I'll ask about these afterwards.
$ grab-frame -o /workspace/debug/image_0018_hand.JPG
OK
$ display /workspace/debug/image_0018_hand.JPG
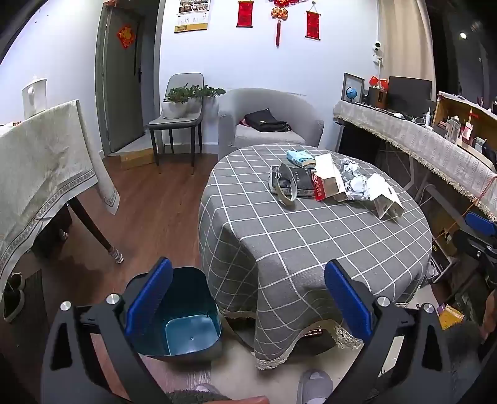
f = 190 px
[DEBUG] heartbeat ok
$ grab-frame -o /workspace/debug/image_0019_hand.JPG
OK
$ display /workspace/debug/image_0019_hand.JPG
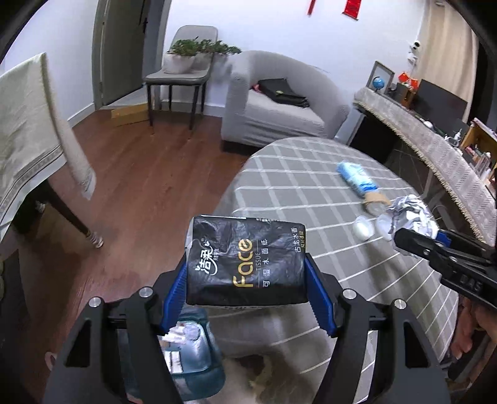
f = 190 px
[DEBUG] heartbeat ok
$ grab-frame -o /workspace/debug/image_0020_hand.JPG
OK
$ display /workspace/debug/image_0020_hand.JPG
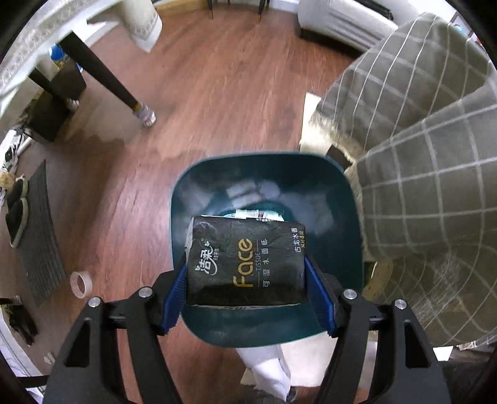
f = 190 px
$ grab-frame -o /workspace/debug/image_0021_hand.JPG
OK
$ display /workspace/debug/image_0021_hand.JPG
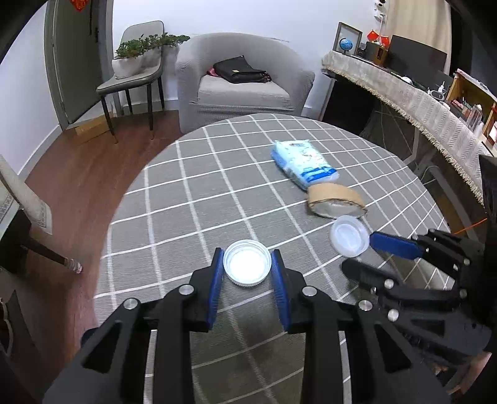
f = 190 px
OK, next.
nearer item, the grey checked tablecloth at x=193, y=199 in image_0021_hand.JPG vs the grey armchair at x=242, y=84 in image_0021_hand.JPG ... The grey checked tablecloth
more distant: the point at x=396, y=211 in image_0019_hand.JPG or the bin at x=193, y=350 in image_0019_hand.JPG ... The bin at x=193, y=350 in image_0019_hand.JPG
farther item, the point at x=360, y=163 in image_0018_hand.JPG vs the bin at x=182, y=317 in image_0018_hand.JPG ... The bin at x=182, y=317 in image_0018_hand.JPG
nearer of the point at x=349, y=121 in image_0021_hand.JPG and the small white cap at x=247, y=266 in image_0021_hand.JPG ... The small white cap at x=247, y=266 in image_0021_hand.JPG
